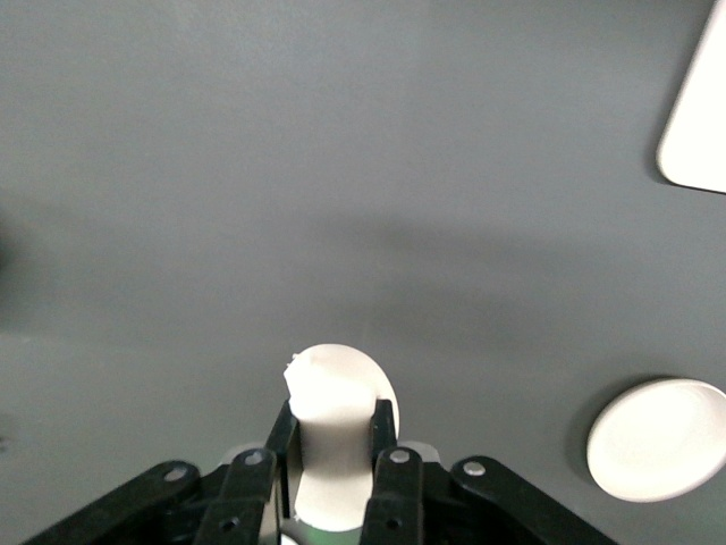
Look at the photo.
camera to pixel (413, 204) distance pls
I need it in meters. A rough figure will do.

~0.47 meters

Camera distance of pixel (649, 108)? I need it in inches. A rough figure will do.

~17 inches

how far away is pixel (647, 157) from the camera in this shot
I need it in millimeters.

~462 millimeters

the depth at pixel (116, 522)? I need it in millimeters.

~92 millimeters

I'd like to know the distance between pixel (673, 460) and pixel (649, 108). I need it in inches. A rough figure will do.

~19 inches

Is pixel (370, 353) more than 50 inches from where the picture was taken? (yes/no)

no

